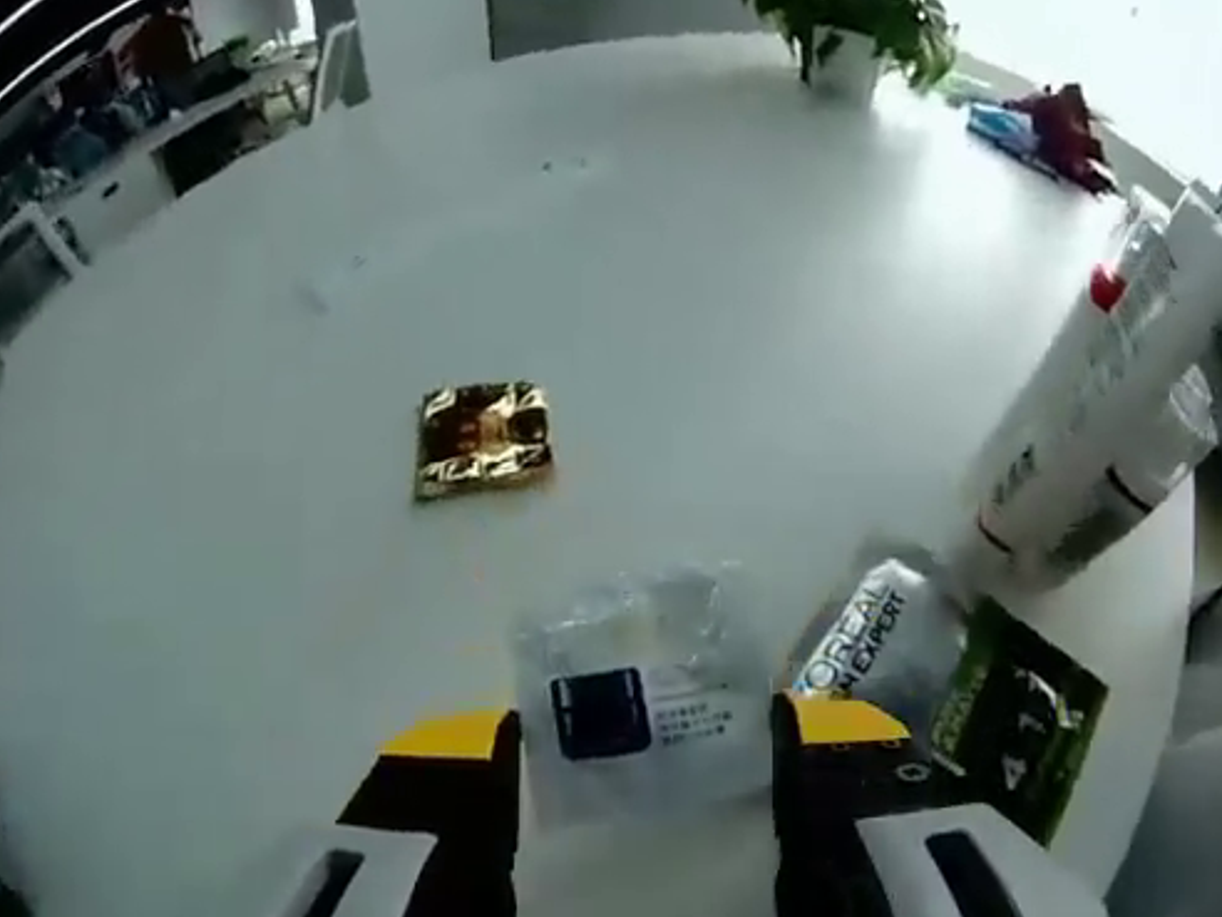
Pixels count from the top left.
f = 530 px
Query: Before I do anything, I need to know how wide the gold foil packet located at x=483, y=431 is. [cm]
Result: Approximately 6.2 cm.
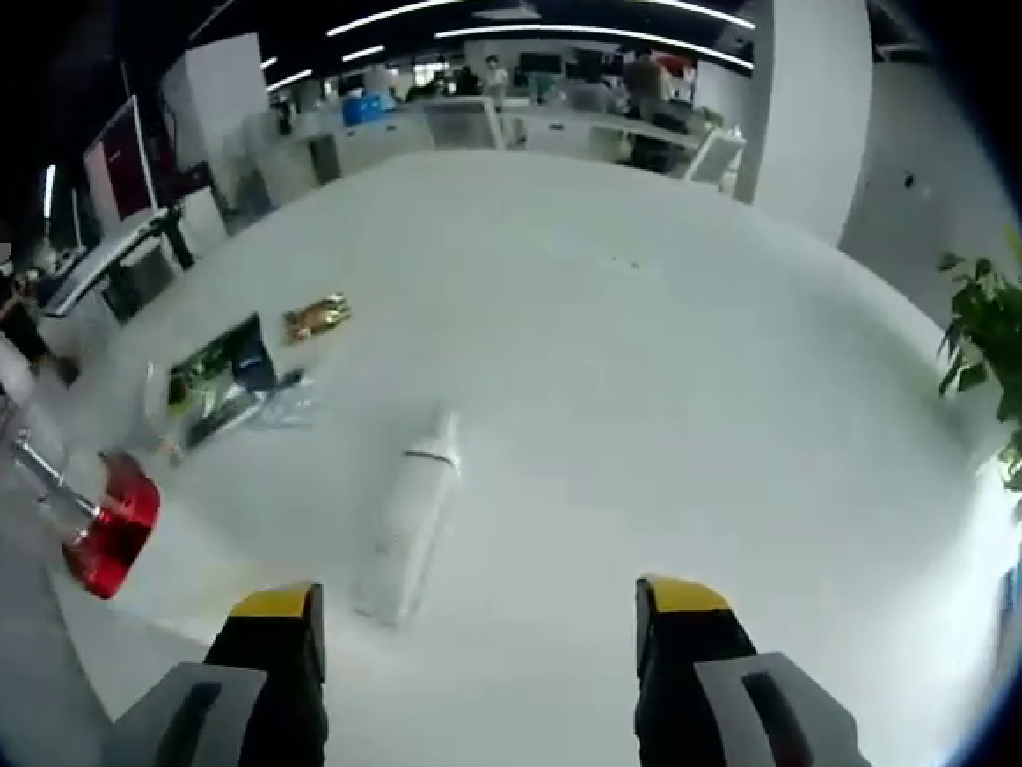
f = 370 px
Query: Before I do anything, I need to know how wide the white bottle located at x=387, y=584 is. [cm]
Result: Approximately 2.8 cm.
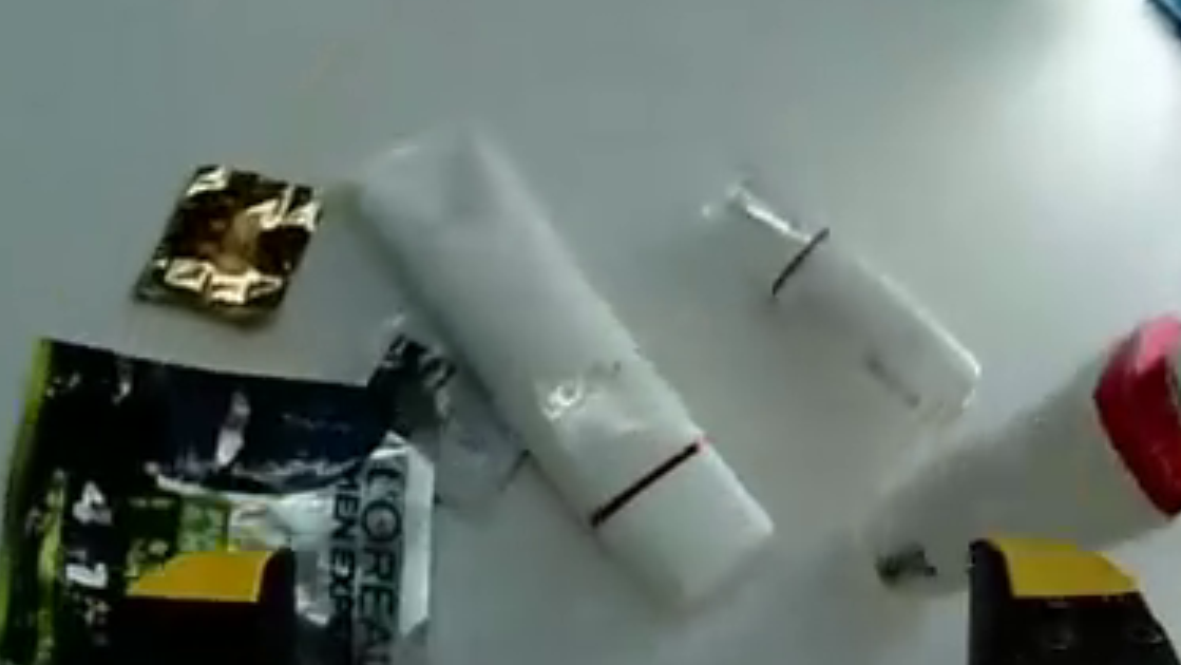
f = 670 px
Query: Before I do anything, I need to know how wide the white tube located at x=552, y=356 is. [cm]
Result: Approximately 4.8 cm.
